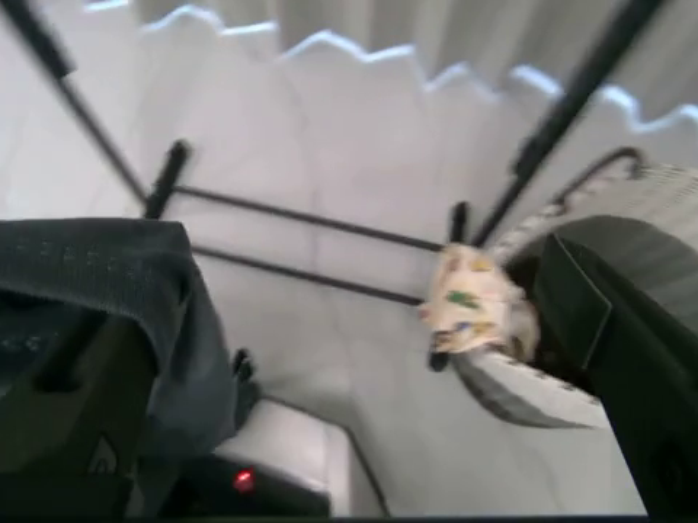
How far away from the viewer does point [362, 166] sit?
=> I'd say 117.7cm.
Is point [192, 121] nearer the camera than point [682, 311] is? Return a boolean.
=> false
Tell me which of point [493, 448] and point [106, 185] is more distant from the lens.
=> Point [106, 185], it's more distant.
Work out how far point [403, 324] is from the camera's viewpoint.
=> The camera is 102.9cm from point [403, 324].
